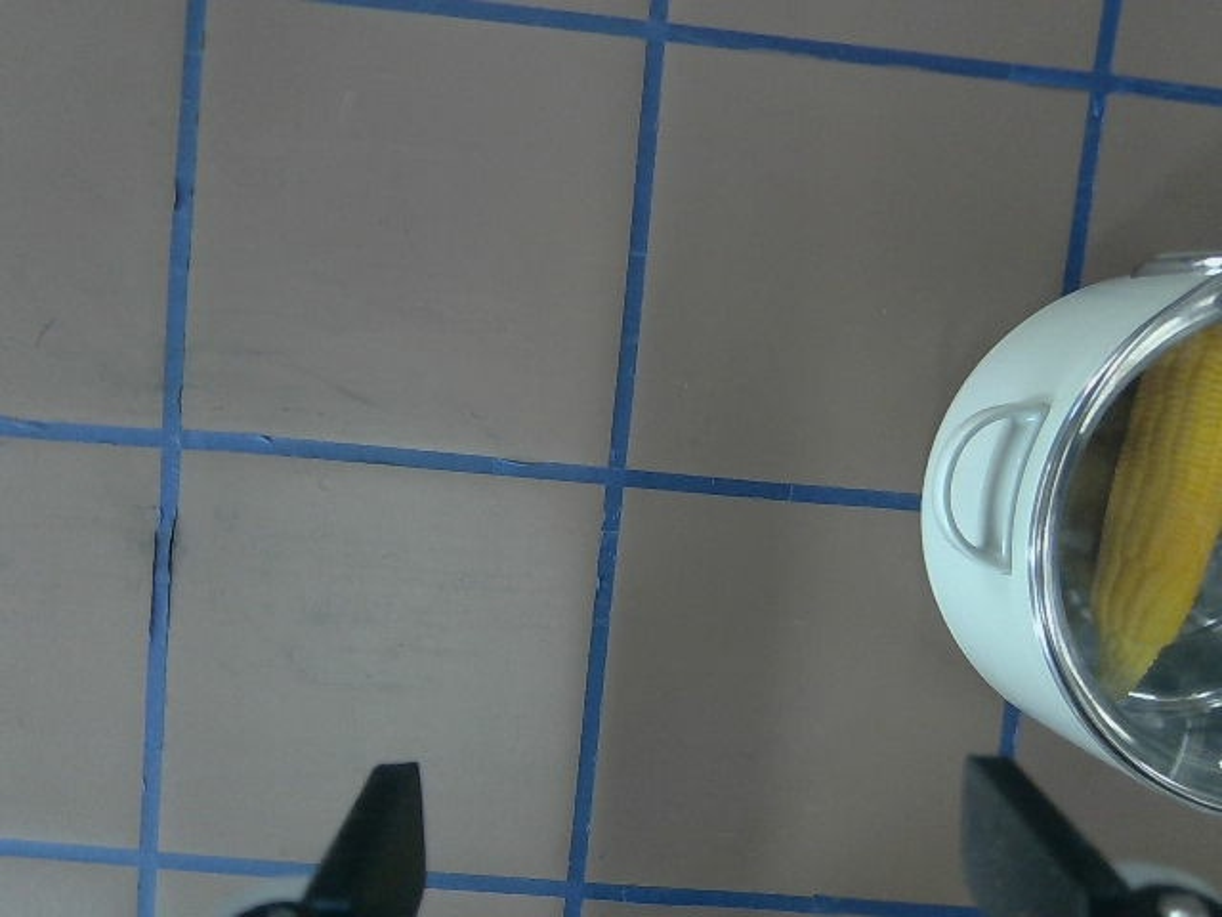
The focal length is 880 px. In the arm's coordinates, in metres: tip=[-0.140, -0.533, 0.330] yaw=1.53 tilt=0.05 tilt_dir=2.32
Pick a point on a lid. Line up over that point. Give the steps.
Lid: at (1127, 520)
Where the gripper would land: (618, 524)
Error right in the picture ≈ 0.244 m
Error up in the picture ≈ 0.009 m
Picture right, in the arm's axes = (cos(yaw), sin(yaw)) = (cos(1.53), sin(1.53)) = (0.041, 0.999)
Picture up, in the arm's axes = (-sin(yaw), cos(yaw)) = (-0.999, 0.041)
Move = error right × picture right + error up × picture up = 0.244 × (0.041, 0.999) + 0.009 × (-0.999, 0.041) = (0.001, 0.244) m
New position = tip + move = (-0.140, -0.533) + (0.001, 0.244) = (-0.139, -0.289) m
Length of the move = √(0.001² + 0.244²) = 0.244 m
Lined up before moving (within 0.02 m)? 0.244 ≥ 0.02, so no
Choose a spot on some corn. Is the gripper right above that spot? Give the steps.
Corn: at (1165, 505)
Where the gripper would land: (618, 524)
Error right in the picture ≈ 0.254 m
Error up in the picture ≈ 0.017 m
Picture right, in the arm's axes = (cos(yaw), sin(yaw)) = (cos(1.53), sin(1.53)) = (0.041, 0.999)
Picture up, in the arm's axes = (-sin(yaw), cos(yaw)) = (-0.999, 0.041)
Move = error right × picture right + error up × picture up = 0.254 × (0.041, 0.999) + 0.017 × (-0.999, 0.041) = (-0.007, 0.254) m
New position = tip + move = (-0.140, -0.533) + (-0.007, 0.254) = (-0.147, -0.279) m
Length of the move = √((-0.007)² + 0.254²) = 0.254 m
Lined up (within 0.02 m)? 0.254 ≥ 0.02, so no
